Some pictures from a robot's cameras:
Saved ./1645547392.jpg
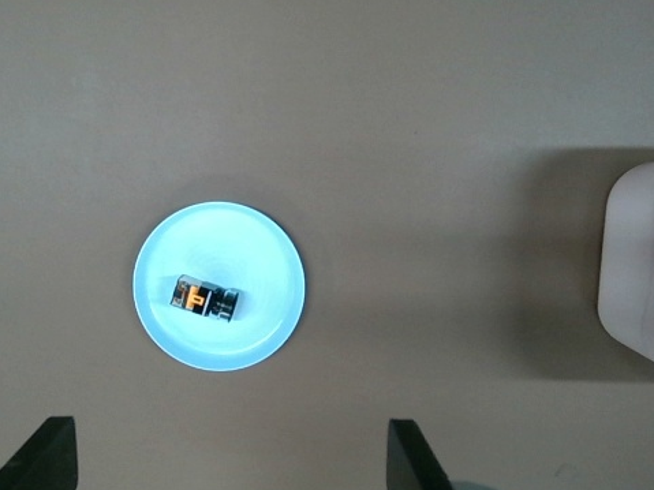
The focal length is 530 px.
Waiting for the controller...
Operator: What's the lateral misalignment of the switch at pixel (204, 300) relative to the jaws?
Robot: Left by 5.4 cm
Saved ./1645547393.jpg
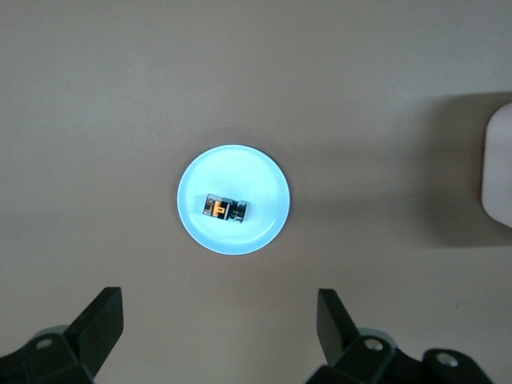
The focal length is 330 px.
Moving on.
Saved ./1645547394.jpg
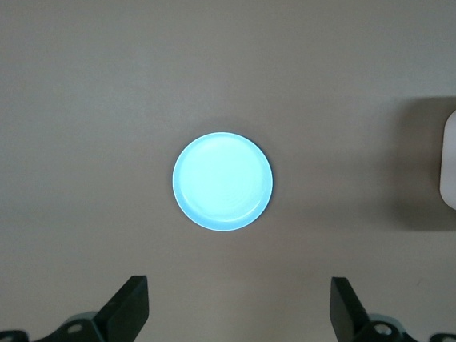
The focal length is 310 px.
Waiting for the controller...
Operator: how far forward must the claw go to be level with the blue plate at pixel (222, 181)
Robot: 42.7 cm
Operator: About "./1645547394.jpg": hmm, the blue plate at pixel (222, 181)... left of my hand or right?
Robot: Left
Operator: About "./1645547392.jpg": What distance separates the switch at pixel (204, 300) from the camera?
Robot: 55.1 cm
